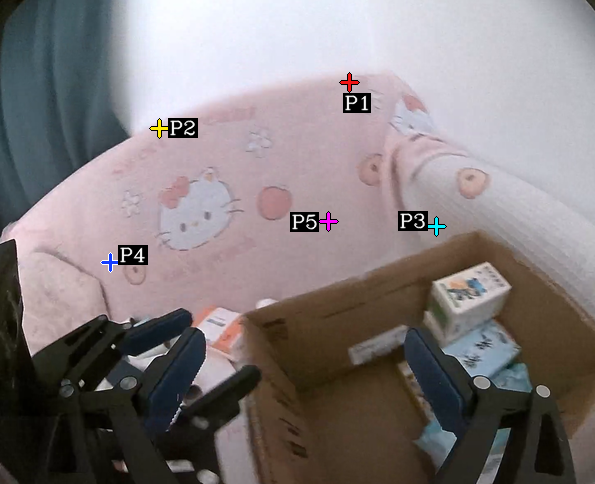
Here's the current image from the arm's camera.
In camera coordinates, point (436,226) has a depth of 40 centimetres.
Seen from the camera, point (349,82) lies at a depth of 45 centimetres.
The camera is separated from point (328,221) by 50 centimetres.
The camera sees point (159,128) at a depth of 45 centimetres.
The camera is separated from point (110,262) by 52 centimetres.
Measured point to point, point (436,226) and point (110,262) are 74 centimetres apart.
